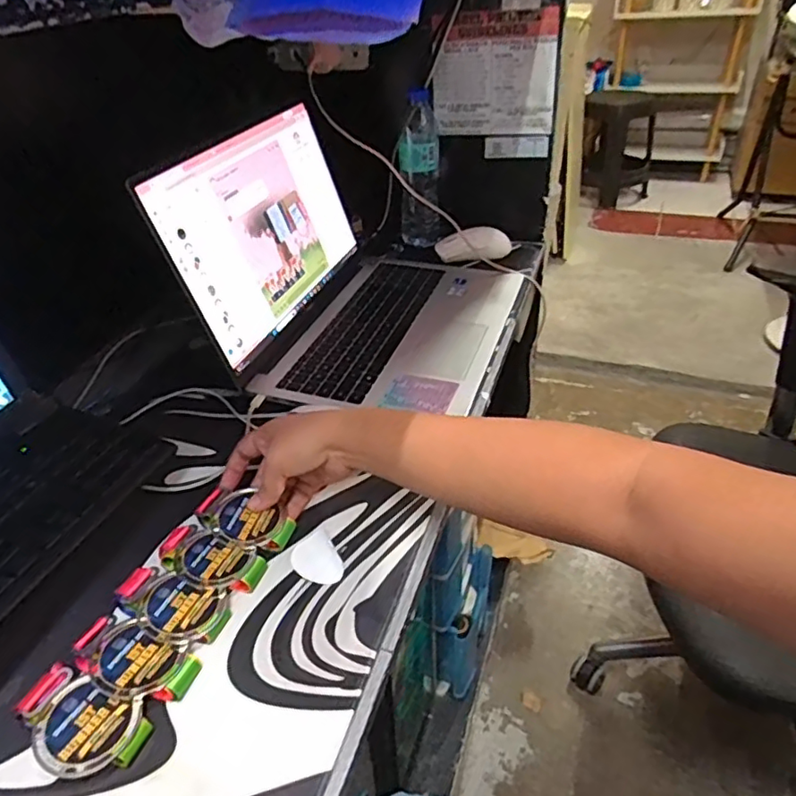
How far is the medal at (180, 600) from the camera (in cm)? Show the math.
Edges: (117, 590), (220, 629)
Actual span ≈ 8.5 cm
Span in the image = √((220 − 117)² + (629 − 590)²) = 110 px
Focal length ≈ 600 px
Distance = focal length × actual span / span in the image = 600 × 8.5 / 110 = 46.4 cm
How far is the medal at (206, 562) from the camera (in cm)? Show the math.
Edges: (164, 542), (260, 579)
Actual span ≈ 8.5 cm
Span in the image = √((260 − 164)² + (579 − 542)²) = 103 px
Distance = focal length × actual span / span in the image = 600 × 8.5 / 103 = 49.5 cm
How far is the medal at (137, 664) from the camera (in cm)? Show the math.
Edges: (85, 633), (187, 690)
Actual span ≈ 8.3 cm
Span in the image = √((187 − 85)² + (690 − 633)²) = 117 px
Distance = focal length × actual span / span in the image = 600 × 8.3 / 117 = 42.6 cm
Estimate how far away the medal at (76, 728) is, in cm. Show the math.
Edges: (24, 721), (149, 722)
Actual span ≈ 8.2 cm
Span in the image = √((149 − 24)² + (722 − 721)²) = 125 px
Distance = focal length × actual span / span in the image = 600 × 8.2 / 125 = 39.4 cm
